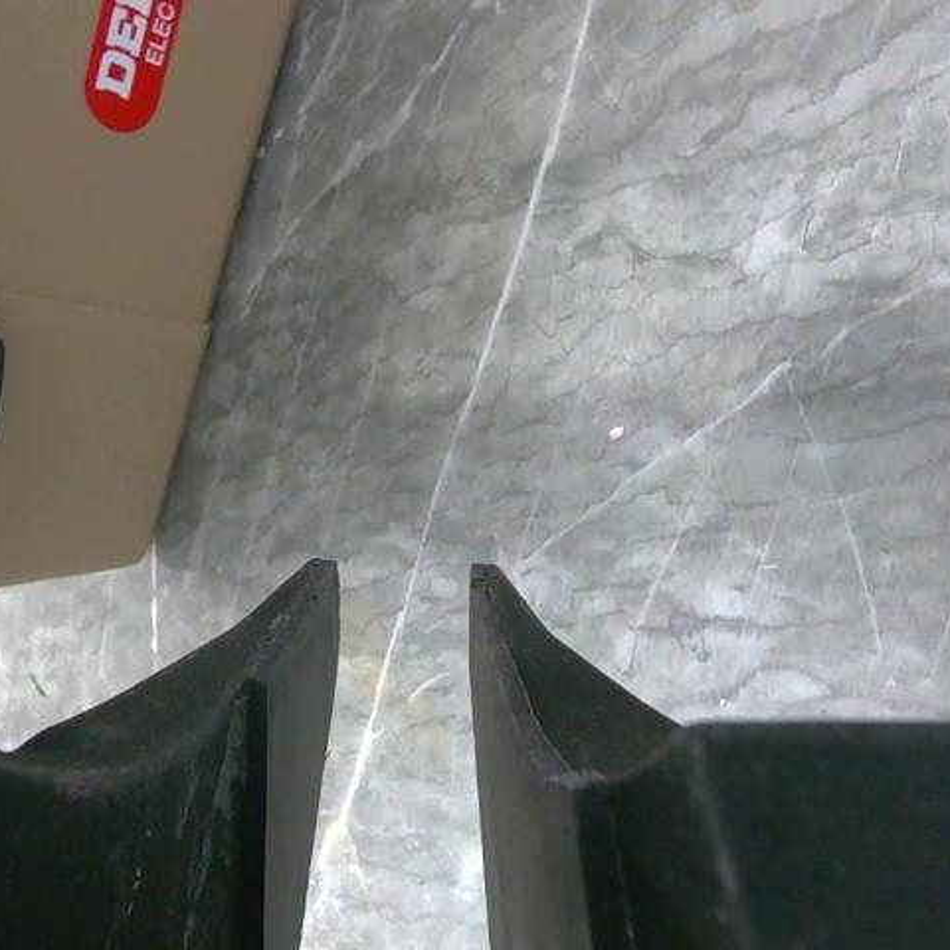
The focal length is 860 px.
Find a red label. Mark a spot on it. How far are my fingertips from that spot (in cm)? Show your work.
Where the fingertips would meet: pixel (399, 579), depth ≈ 14.9 cm
Red label: pixel (123, 84), depth ≈ 25.8 cm
Forward = object depth - fingertip depth = 25.8 - 14.9 = 10.9 cm
Right of the fingertips ≈ -8.8 cm
Down from the fingertips ≈ -13.6 cm
Total distance = sqrt(forward^2 + right^2 + down^2) = sqrt(10.9^2 + (-8.8)^2 + (-13.6)^2) = 19.5 cm
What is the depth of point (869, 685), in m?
0.191
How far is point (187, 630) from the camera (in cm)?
34.5
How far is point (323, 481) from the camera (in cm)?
29.8
